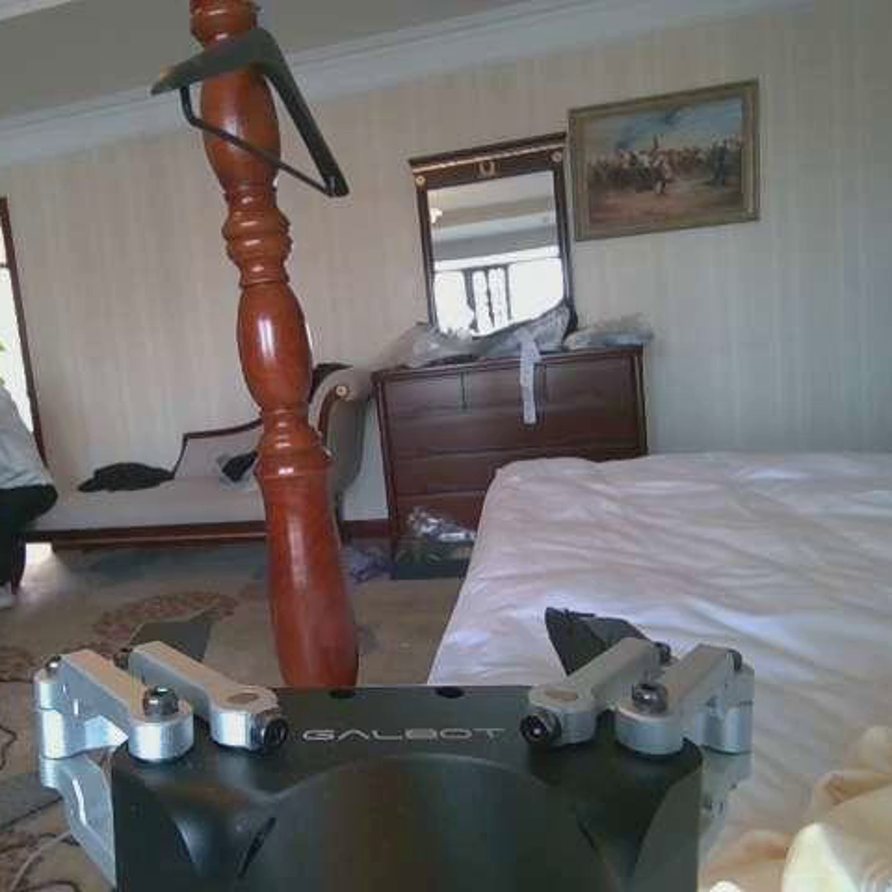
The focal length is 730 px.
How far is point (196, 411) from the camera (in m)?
4.17
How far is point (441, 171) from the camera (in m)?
3.61
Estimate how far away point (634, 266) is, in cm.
351.0
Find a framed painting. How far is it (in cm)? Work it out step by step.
Position in the image: (662, 162)
Opposite edges: (659, 97), (674, 228)
Size in the image = √((674 - 659)² + (228 - 97)²) = 132 px
Physical size ≈ 60.4 cm
Distance from the camera = focal length × physical size / size in the image = 730 × 60.4 / 132 = 334.0 cm
